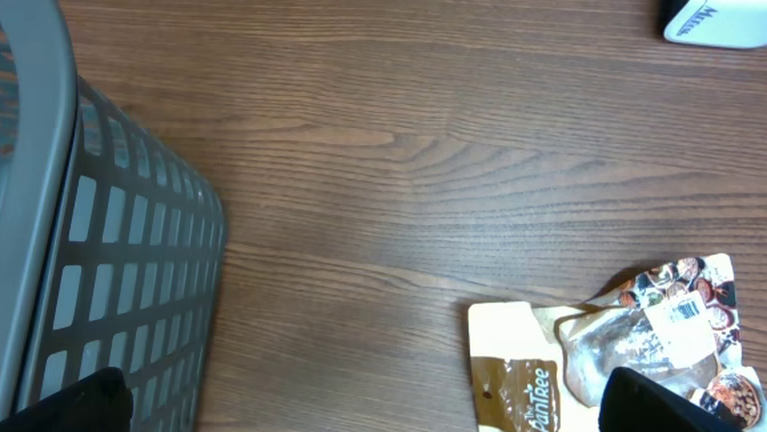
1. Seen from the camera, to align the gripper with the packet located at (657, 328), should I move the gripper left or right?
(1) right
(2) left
(1) right
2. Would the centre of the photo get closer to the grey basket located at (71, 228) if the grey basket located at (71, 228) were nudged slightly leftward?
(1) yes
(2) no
(2) no
